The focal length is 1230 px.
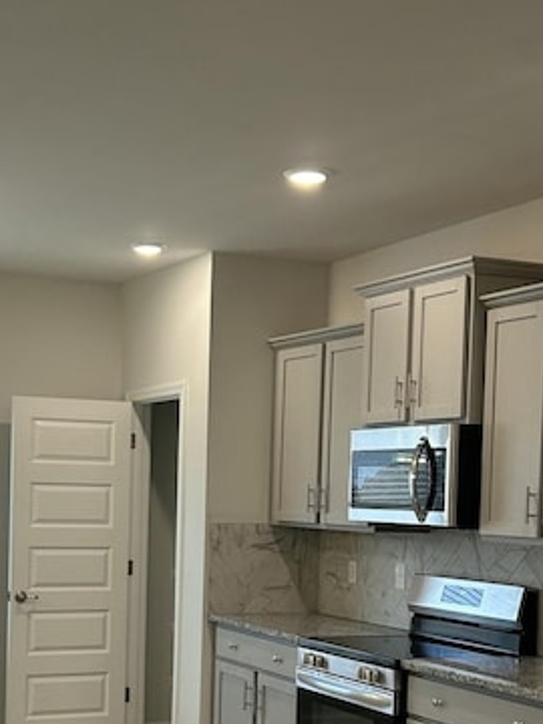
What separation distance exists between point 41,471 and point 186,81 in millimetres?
3417

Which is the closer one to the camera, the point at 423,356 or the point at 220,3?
the point at 220,3

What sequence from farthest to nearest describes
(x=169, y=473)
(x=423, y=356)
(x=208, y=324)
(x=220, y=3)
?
(x=169, y=473) > (x=208, y=324) > (x=423, y=356) > (x=220, y=3)

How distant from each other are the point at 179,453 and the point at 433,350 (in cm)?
188

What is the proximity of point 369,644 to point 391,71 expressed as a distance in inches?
95.5

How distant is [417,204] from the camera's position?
17.5ft

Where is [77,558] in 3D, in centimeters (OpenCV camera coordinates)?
(-109, 110, 680)

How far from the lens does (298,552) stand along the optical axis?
21.2ft

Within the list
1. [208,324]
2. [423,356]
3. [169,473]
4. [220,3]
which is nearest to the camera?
[220,3]

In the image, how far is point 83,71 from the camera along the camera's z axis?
3714 millimetres

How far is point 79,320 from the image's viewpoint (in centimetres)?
724

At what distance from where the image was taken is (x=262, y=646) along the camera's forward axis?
5.65 m

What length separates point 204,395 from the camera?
6305mm

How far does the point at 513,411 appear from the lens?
15.4 ft

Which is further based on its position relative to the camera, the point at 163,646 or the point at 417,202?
the point at 163,646

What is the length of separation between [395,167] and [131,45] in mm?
1500

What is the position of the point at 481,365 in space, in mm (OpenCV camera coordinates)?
(799, 23, 4878)

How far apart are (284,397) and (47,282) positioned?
174 cm

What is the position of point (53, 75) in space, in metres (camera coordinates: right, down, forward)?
(-0.65, -0.84, 3.74)

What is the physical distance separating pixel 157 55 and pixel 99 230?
2.31 m

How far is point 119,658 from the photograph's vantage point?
687 centimetres

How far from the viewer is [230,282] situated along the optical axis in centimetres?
638

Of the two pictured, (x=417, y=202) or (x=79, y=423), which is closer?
(x=417, y=202)
